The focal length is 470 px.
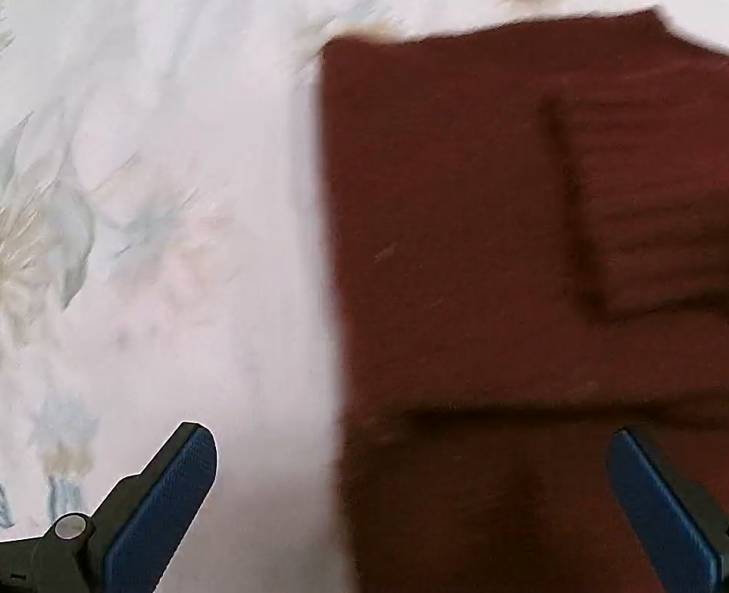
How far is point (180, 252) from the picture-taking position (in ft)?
0.635

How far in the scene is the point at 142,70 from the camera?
0.808 feet

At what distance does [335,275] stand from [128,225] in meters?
0.110

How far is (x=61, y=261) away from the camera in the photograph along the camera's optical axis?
20.1 cm

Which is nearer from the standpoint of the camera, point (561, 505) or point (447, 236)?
point (561, 505)

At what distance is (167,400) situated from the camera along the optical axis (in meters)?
0.172

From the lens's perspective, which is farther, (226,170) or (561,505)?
(226,170)

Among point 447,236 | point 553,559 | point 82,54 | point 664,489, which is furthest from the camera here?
point 82,54

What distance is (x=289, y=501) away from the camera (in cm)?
15.4

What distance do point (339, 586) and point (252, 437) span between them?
0.063m

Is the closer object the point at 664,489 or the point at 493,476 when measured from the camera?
the point at 664,489

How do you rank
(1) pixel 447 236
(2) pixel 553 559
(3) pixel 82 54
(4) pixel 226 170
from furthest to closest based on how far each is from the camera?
1. (3) pixel 82 54
2. (4) pixel 226 170
3. (1) pixel 447 236
4. (2) pixel 553 559

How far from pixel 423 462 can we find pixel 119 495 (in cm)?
10.1

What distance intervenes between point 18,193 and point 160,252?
0.135 m

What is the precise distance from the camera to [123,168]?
0.709ft

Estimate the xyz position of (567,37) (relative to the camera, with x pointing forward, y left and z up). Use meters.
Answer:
(0.186, -0.096, 0.128)

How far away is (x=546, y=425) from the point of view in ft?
0.466

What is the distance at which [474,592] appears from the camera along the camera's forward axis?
0.128 metres

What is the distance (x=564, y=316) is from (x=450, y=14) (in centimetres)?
19.1

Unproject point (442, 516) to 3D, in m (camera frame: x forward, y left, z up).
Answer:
(0.140, -0.025, -0.073)

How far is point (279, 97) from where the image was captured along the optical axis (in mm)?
218

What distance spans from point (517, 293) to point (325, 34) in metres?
0.184

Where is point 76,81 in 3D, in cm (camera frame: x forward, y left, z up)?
(25.7, 20.8, 14.9)
